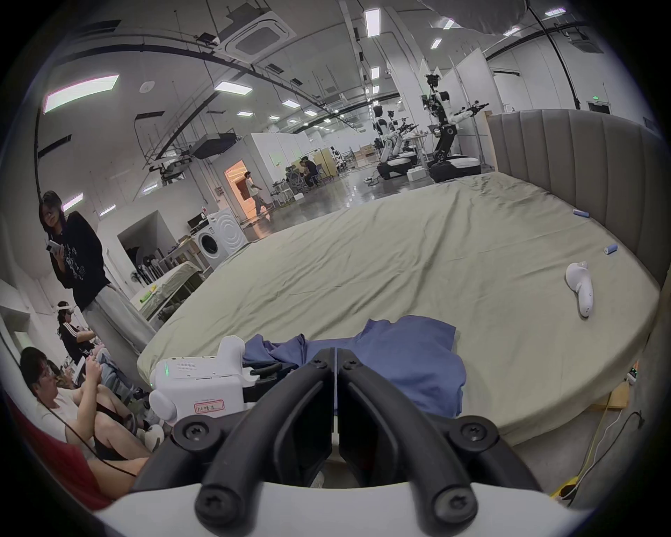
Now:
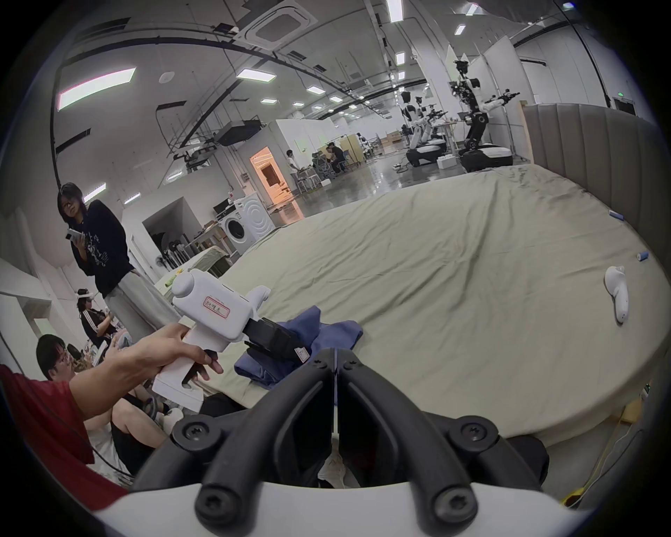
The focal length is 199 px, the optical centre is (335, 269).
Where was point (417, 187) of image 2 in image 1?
[383, 199]
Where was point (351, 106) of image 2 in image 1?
[326, 120]
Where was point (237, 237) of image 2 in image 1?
[210, 252]
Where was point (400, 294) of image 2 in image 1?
[355, 303]
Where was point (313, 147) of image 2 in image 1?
[287, 161]
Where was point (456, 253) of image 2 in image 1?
[411, 262]
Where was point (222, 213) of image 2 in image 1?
[196, 228]
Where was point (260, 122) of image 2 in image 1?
[235, 135]
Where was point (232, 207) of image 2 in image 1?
[205, 221]
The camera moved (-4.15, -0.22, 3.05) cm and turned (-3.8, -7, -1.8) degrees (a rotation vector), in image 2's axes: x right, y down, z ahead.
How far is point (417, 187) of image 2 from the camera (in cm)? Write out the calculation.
Match in image 1: (383, 199)
Lens distortion: too large to triangulate
Depth ~ 96.8 cm
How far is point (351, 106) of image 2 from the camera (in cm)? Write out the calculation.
Match in image 1: (326, 120)
Lens distortion: too large to triangulate
Depth ~ 617.9 cm
